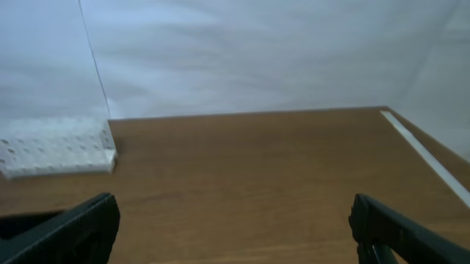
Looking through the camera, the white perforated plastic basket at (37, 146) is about 40.3 centimetres away.
